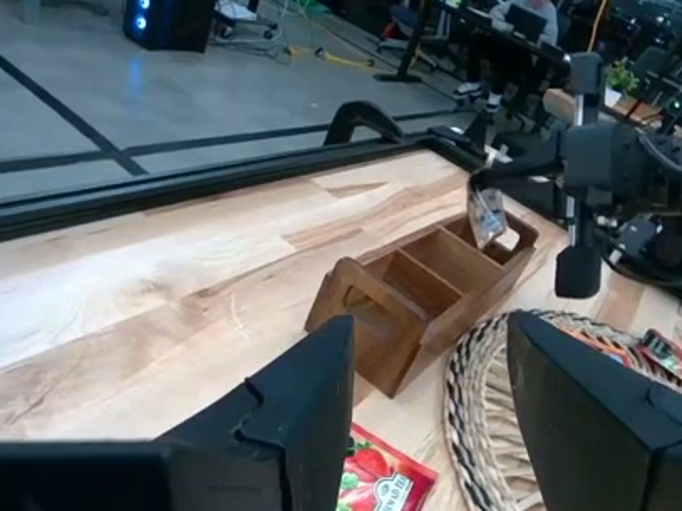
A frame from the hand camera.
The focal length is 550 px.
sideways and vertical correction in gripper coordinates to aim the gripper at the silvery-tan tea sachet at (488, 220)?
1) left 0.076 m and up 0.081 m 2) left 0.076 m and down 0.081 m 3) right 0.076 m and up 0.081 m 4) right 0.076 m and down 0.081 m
4) right 0.076 m and down 0.081 m
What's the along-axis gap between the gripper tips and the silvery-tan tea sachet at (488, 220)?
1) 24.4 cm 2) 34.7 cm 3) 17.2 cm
2) 34.7 cm
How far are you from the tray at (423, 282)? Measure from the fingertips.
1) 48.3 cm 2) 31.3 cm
2) 31.3 cm
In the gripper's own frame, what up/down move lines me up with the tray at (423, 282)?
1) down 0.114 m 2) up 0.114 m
1) down 0.114 m
